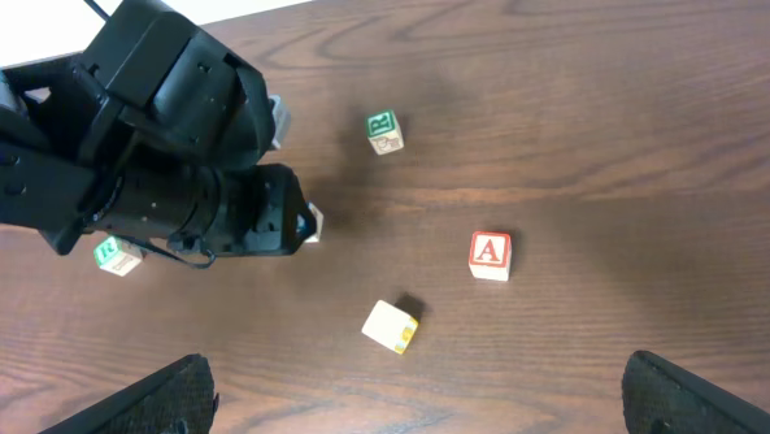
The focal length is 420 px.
Input: Looking at this frame, should the TCP go left to align with the cube near 488,260? True or false?
Output: False.
